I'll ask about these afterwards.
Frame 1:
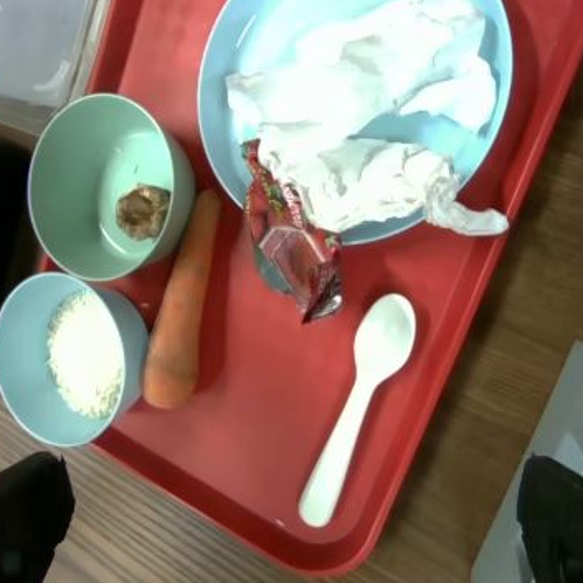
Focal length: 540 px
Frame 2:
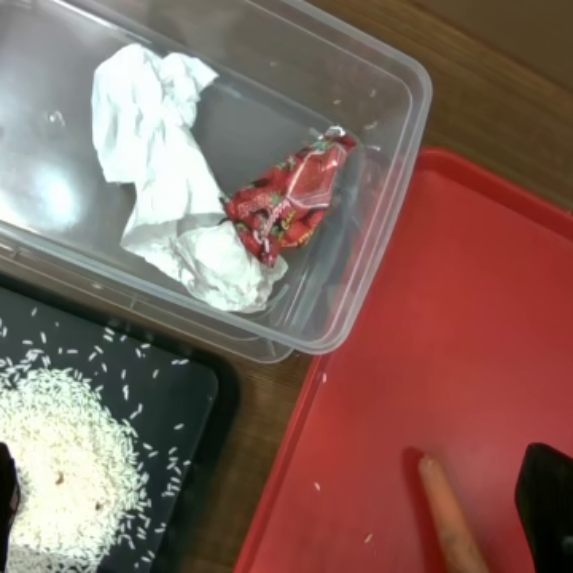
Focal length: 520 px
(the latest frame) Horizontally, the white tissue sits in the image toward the left.
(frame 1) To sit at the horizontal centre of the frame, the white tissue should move left.
